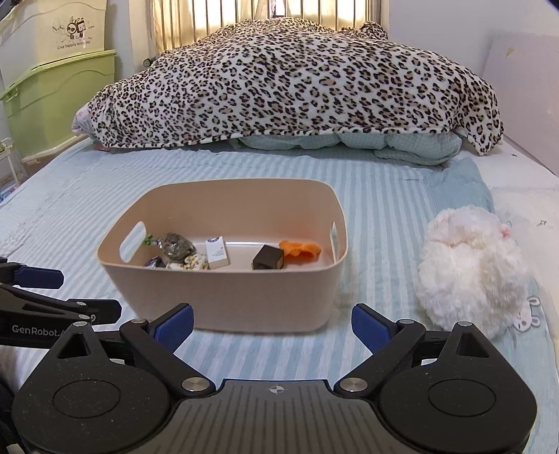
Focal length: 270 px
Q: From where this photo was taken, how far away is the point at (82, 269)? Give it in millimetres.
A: Roughly 384 millimetres.
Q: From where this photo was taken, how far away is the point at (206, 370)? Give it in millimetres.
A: Roughly 261 millimetres.
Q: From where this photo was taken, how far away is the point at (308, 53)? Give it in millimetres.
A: Roughly 620 millimetres.
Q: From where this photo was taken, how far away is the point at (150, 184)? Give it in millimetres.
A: Roughly 618 millimetres.
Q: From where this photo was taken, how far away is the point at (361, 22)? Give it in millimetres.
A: Roughly 1368 millimetres.
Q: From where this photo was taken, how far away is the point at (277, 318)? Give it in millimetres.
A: Roughly 275 millimetres.
